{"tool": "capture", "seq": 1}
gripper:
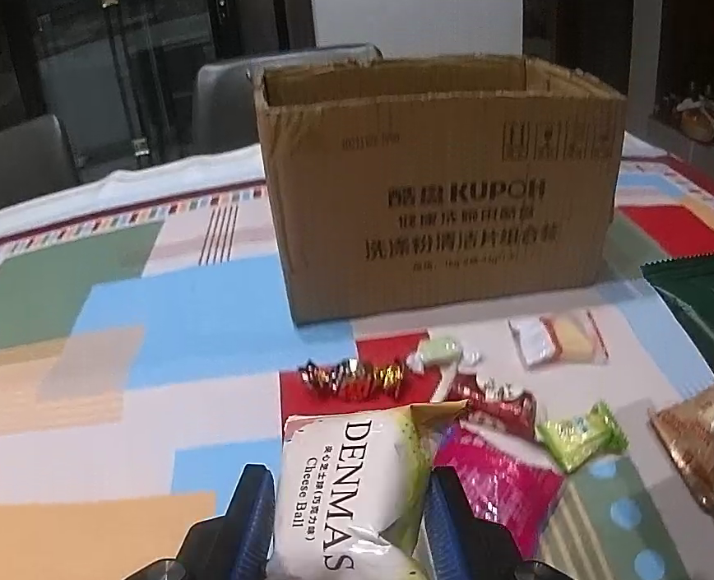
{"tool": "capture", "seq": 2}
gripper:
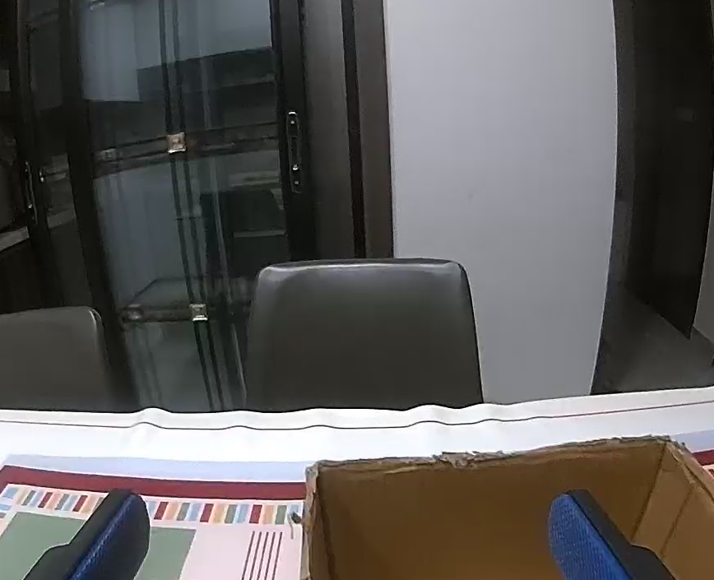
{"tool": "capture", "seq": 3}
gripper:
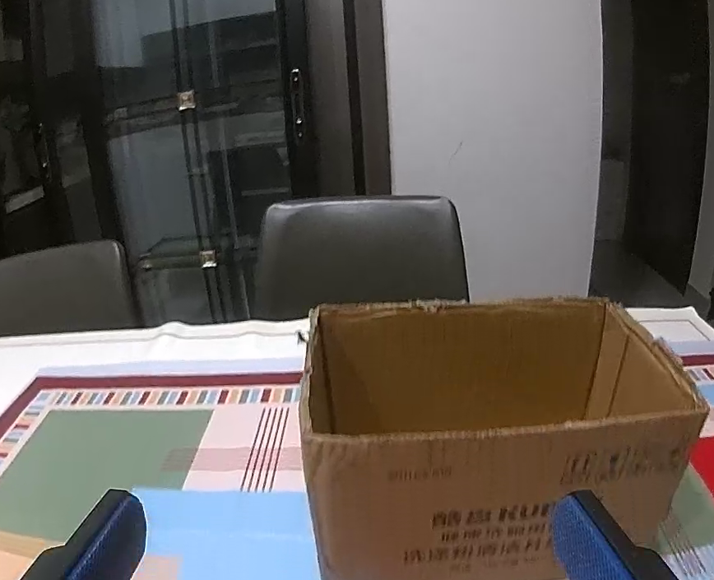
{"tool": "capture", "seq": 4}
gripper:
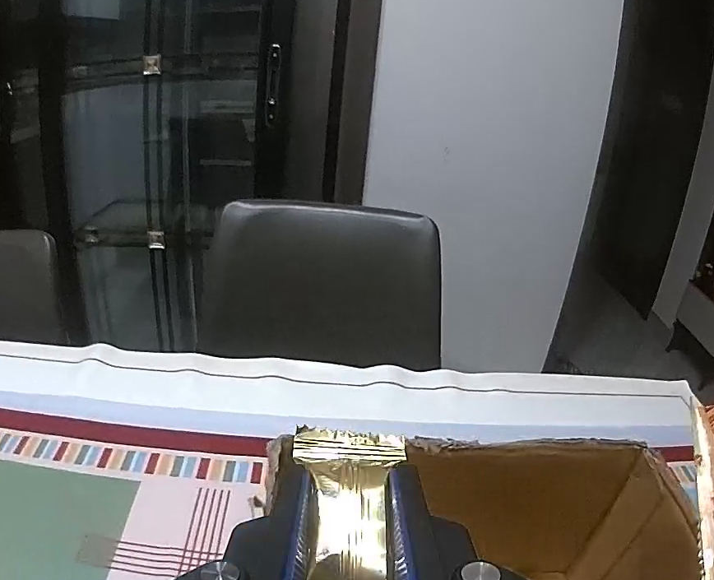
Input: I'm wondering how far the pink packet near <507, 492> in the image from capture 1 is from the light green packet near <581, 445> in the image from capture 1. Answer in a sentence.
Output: That's roughly 6.4 cm.
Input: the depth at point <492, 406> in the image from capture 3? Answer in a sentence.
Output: Point <492, 406> in the image from capture 3 sits about 39.1 cm away.
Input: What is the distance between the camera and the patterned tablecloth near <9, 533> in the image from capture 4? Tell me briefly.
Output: Looks like 30.7 cm.
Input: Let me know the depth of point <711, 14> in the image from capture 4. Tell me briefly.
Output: About 183.0 cm.
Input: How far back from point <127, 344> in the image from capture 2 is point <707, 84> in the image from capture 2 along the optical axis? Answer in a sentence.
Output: The gap is 48.4 cm.
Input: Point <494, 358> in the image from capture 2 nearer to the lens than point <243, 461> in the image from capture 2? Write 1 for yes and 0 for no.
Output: 0
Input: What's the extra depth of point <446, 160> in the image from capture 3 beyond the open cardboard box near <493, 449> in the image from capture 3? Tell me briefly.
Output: About 105.9 cm.
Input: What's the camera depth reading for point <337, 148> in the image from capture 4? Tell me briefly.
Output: 118.7 cm, roughly.
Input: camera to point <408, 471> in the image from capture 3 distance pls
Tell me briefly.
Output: Roughly 23.6 cm.
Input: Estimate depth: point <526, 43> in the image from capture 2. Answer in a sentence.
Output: Point <526, 43> in the image from capture 2 sits about 107.7 cm away.
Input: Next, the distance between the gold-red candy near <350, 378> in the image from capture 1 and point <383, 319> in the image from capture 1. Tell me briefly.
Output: Looks like 7.3 cm.
